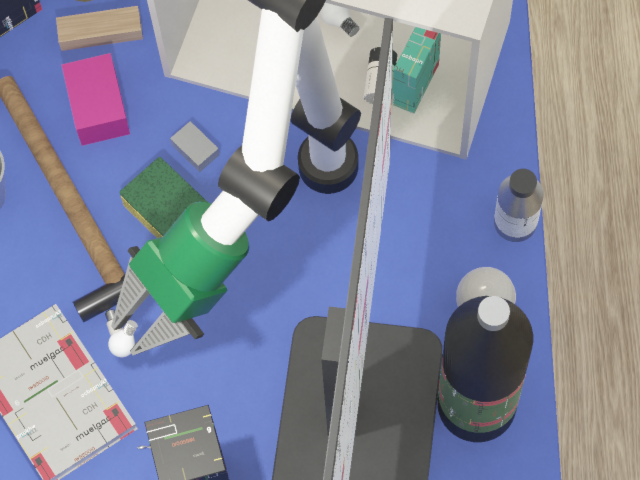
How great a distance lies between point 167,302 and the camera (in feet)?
5.95

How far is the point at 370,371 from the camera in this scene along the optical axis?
6.767 ft

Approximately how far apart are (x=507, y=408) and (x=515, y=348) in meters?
0.15

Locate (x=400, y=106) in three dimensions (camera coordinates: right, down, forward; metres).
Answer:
(0.095, -0.157, 2.178)

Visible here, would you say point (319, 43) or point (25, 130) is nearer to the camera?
point (319, 43)

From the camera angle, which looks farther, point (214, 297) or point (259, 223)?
point (259, 223)

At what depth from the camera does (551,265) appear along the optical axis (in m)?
3.03

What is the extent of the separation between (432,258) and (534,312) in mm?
132

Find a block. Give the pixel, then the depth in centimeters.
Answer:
[194, 146], 216.0 centimeters

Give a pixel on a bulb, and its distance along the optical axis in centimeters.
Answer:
[339, 18], 219.9 centimeters

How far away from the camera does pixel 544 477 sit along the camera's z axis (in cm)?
202.3

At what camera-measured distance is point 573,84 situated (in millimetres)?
3154

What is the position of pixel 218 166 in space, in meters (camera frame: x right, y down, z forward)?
(-0.119, -0.086, 2.171)

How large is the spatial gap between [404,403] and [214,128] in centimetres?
40.8

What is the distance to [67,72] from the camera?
7.126 feet

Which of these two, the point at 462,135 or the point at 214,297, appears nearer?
the point at 214,297

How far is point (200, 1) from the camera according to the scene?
7.362ft

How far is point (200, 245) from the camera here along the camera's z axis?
1.77 metres

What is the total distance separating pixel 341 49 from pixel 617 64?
1.07 meters
